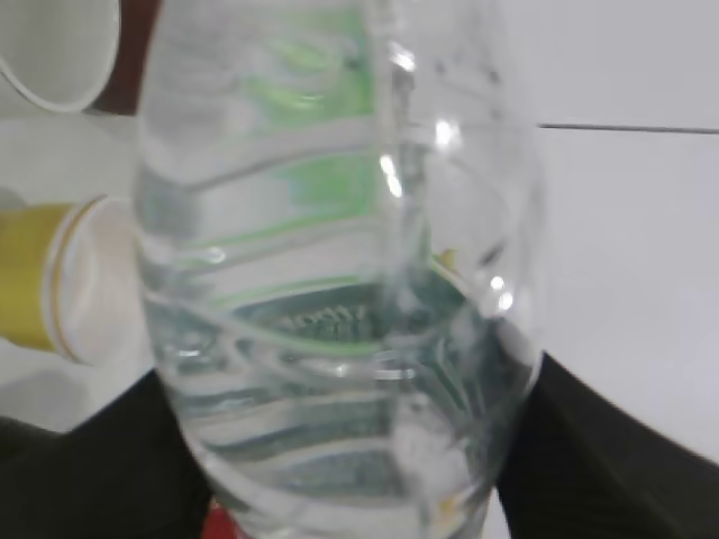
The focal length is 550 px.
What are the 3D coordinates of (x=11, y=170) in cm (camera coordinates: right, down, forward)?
(-17.0, -3.8, 27.0)

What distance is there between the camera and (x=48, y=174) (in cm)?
29.4

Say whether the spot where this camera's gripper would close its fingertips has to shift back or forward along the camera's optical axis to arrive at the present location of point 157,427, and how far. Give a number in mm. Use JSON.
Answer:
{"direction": "back", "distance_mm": 39}

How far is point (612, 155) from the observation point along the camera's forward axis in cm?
51.2

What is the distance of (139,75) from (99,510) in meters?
0.29

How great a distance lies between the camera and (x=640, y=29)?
20.09 inches

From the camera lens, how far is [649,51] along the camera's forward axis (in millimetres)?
512

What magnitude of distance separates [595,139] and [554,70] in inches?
2.94

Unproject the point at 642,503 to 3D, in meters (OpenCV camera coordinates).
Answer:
(0.030, 0.027, 0.059)

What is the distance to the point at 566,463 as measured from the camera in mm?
75

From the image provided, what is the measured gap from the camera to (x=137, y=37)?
11.34 inches

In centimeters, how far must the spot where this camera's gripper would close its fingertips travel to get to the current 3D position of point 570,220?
44.0

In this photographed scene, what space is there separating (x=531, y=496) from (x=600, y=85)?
50.2cm

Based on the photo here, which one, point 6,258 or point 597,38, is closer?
point 6,258

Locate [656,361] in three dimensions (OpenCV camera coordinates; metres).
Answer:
(0.279, 0.106, 0.527)

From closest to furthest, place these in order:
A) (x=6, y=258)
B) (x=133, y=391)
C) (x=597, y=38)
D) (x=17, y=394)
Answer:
(x=133, y=391), (x=6, y=258), (x=17, y=394), (x=597, y=38)

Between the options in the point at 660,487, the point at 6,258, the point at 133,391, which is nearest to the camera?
the point at 660,487

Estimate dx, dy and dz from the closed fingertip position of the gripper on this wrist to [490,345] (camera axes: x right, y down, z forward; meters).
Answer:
(0.026, -0.007, -0.013)

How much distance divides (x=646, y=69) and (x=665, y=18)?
49 millimetres

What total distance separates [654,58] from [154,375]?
1.818 feet

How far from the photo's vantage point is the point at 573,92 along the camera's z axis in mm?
512

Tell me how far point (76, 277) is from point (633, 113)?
494 mm

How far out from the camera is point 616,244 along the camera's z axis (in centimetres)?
51.7

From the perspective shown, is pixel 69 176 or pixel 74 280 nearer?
pixel 74 280

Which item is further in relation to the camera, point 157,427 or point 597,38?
point 597,38

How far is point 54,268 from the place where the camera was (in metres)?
0.19

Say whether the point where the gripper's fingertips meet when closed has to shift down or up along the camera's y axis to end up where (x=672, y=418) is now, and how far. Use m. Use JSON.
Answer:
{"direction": "down", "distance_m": 0.136}
